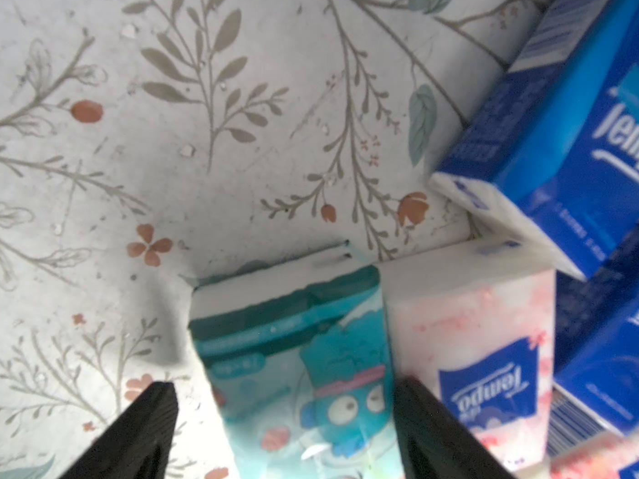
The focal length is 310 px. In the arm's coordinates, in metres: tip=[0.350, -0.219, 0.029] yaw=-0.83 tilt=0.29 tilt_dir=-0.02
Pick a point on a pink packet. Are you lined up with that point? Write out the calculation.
Pink packet: pixel (467, 328)
Spot straight below the gripper: (279, 395)
Gap right in the picture ~ 0.052 m
Gap up in the picture ~ 0.024 m
Picture right, in the arm's axes = (cos(yaw), sin(yaw)) = (cos(-0.83), sin(-0.83)) = (0.675, -0.738)
Picture up, in the arm's axes = (-sin(yaw), cos(yaw)) = (0.738, 0.675)
Move = gap right * picture right + gap up * picture up = 0.052 * (0.675, -0.738) + 0.024 * (0.738, 0.675) = (0.053, -0.022) m
Goal = tip + move = (0.350, -0.219) + (0.053, -0.022) = (0.403, -0.241) m
Distance to move = sqrt(0.053**2 + (-0.022)**2) = 0.057 m
Lined up (within 0.02 m)? 0.057 >= 0.02, so no
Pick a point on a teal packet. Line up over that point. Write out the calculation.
Teal packet: pixel (293, 343)
Spot straight below the gripper: (279, 395)
Gap right in the picture ~ 0.002 m
Gap up in the picture ~ 0.025 m
Picture right, in the arm's axes = (cos(yaw), sin(yaw)) = (cos(-0.83), sin(-0.83)) = (0.675, -0.738)
Picture up, in the arm's axes = (-sin(yaw), cos(yaw)) = (0.738, 0.675)
Move = gap right * picture right + gap up * picture up = 0.002 * (0.675, -0.738) + 0.025 * (0.738, 0.675) = (0.020, 0.015) m
Goal = tip + move = (0.350, -0.219) + (0.020, 0.015) = (0.370, -0.204) m
Distance to move = sqrt(0.020**2 + 0.015**2) = 0.025 m
Lined up before the move (within 0.02 m)? 0.025 >= 0.02, so no
